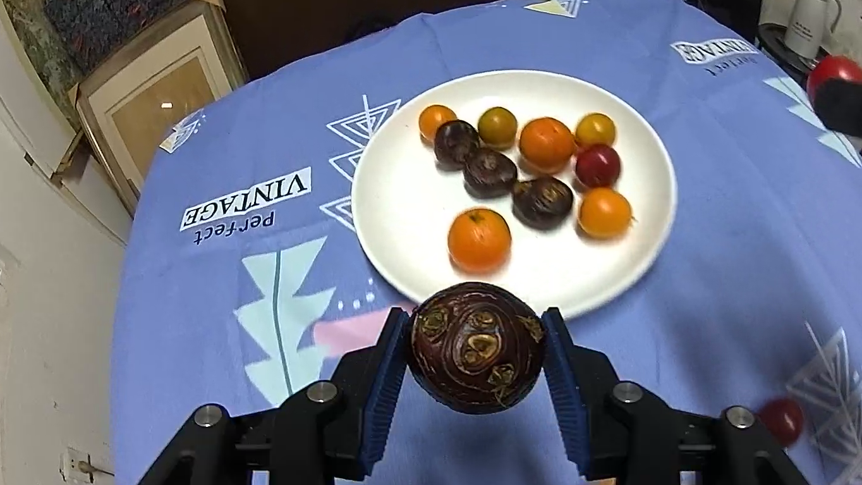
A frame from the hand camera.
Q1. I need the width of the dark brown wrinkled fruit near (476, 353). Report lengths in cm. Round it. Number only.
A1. 4

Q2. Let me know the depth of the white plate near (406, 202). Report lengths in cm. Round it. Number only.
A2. 32

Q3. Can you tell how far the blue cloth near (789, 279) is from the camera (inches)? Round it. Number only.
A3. 9

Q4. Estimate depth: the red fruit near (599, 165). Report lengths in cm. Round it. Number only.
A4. 28

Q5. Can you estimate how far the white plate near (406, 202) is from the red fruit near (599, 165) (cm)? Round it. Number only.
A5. 16

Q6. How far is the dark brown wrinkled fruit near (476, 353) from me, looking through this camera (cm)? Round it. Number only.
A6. 10

